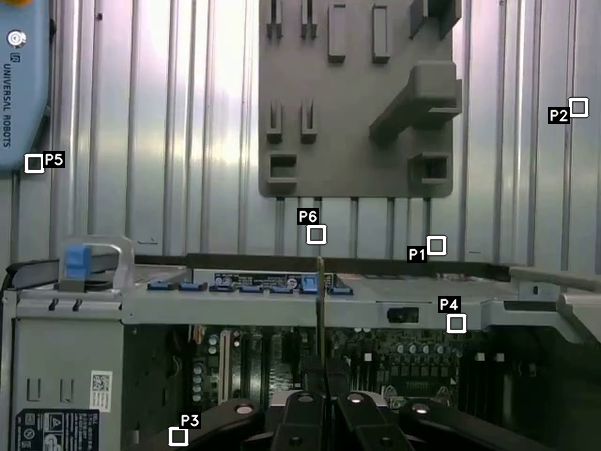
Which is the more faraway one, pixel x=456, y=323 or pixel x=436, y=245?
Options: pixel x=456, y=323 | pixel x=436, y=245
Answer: pixel x=436, y=245
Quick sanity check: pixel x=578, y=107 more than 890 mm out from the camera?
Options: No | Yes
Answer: No
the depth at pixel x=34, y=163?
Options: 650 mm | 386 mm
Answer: 386 mm
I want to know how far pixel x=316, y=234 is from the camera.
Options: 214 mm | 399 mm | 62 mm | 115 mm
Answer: 399 mm
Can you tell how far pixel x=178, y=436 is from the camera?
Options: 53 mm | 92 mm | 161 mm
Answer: 92 mm
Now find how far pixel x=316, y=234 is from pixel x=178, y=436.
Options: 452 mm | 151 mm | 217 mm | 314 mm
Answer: 314 mm
